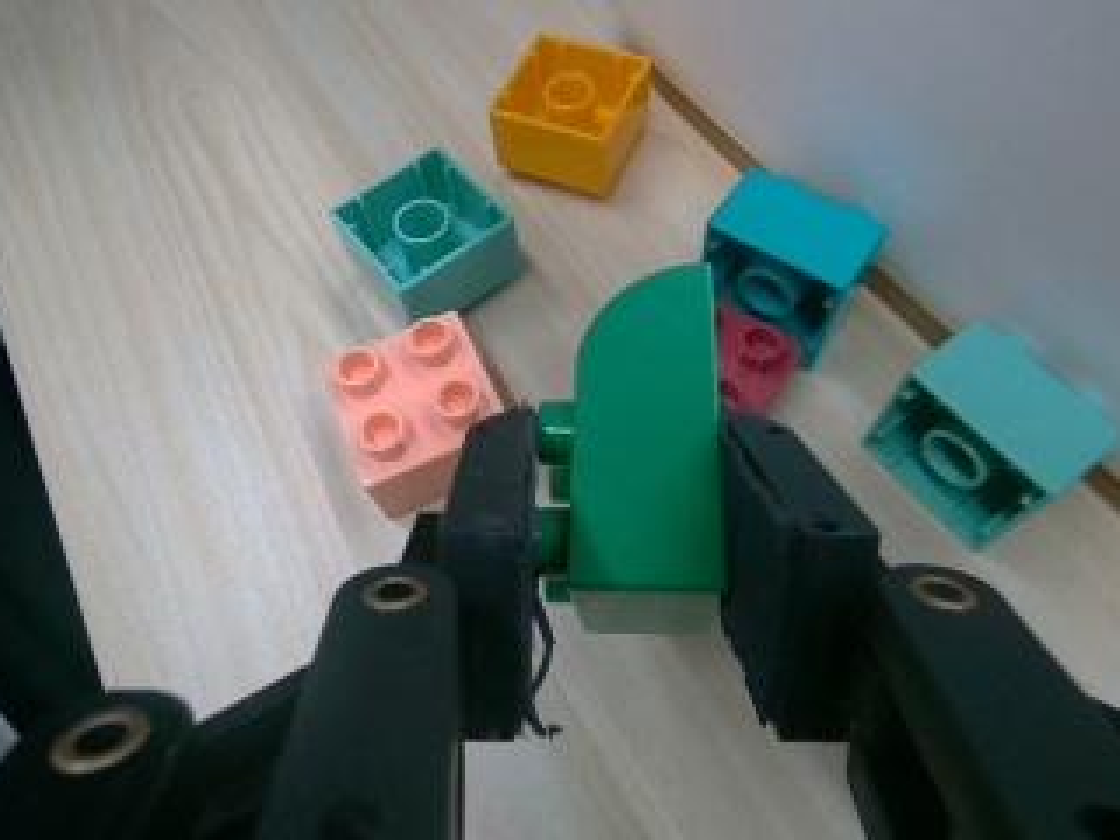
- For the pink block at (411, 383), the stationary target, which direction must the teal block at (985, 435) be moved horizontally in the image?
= left
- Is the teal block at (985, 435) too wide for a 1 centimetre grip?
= Yes
